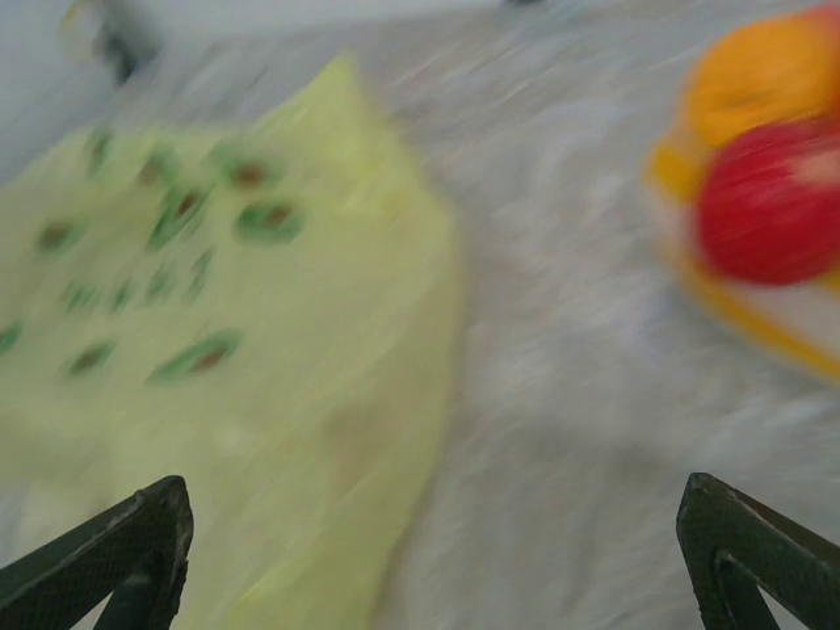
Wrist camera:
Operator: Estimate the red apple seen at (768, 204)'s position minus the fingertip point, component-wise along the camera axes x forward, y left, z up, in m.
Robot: (0.097, -0.128, 0.077)
